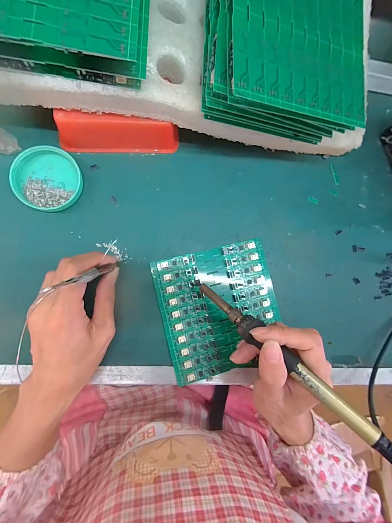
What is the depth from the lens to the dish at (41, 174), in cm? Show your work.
Edges: (8, 179), (83, 179)
Physical size parallel to the image plane ≈ 7.9 cm
Apparent size = 83 − 8 = 75 px
Focal length ≈ 240 px
Distance = focal length × physical size ÷ apparent size = 240 × 7.9 ÷ 75 = 25.3 cm
